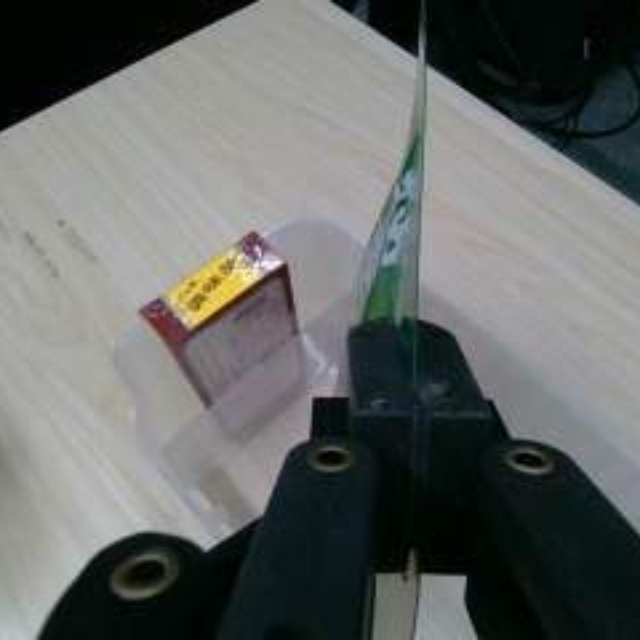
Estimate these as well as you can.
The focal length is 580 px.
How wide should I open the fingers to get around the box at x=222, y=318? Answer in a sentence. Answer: It's about 6 centimeters across.
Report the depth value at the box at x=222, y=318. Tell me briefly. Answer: Roughly 24 centimeters from the viewpoint.
